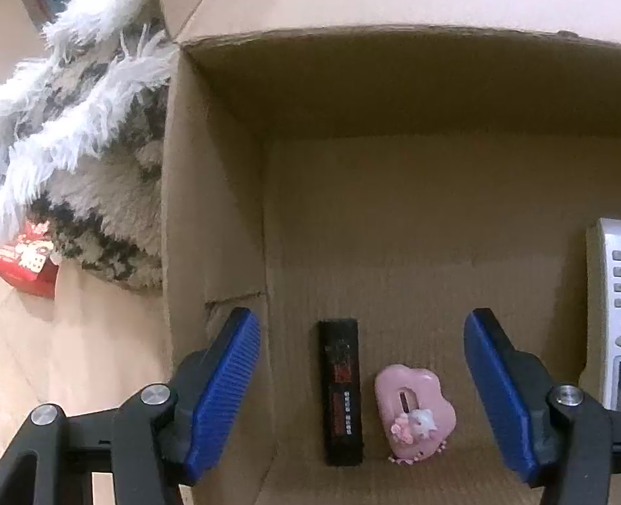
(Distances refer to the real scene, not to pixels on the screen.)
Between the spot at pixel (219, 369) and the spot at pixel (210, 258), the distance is 0.052 m.
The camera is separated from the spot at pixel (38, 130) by 0.235 m.
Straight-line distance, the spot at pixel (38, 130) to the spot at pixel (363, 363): 0.264 m.
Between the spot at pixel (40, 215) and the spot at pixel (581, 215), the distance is 0.313 m.
